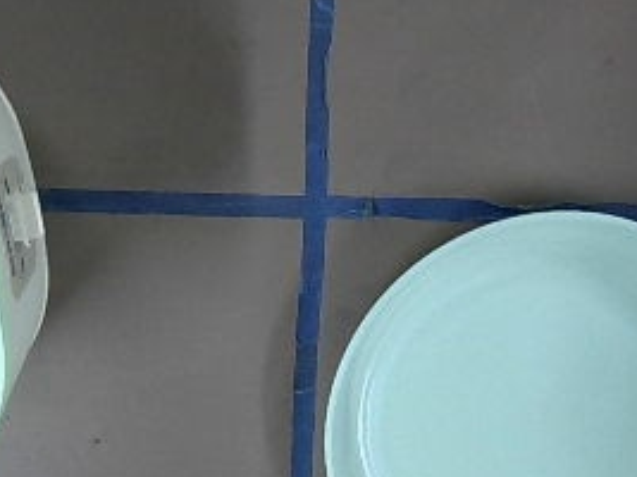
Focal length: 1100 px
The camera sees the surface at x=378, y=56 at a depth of 18.7 in.
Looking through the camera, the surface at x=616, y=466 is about 20.2 in away.
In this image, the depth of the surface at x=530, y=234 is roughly 18.9 in.
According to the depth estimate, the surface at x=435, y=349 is 19.4 in from the camera.
